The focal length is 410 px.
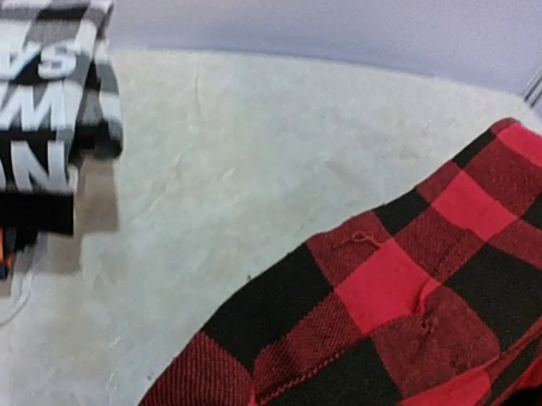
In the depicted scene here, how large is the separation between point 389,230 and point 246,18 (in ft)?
1.434

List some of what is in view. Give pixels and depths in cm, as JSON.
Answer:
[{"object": "cloth", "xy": [431, 320], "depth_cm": 12.6}]

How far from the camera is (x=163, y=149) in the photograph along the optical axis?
37.4 centimetres

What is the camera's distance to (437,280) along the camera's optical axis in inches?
5.49

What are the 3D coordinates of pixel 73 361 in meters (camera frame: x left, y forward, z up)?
(0.131, 0.237, -0.106)

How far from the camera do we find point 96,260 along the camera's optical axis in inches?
11.31

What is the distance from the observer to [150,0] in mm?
443

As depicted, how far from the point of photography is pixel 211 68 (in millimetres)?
475

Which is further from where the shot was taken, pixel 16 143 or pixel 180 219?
pixel 180 219

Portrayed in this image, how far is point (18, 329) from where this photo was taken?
0.775 ft

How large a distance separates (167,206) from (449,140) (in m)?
0.390

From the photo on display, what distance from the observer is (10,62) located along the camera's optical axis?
216mm

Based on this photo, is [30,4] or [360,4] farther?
[360,4]

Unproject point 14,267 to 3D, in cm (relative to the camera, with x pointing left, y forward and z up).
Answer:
(19.2, 26.2, -4.7)

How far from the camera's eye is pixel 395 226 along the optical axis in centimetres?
15.7

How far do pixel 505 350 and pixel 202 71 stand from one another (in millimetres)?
435

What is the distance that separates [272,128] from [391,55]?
0.303 m

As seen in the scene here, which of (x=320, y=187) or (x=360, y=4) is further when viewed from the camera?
(x=360, y=4)
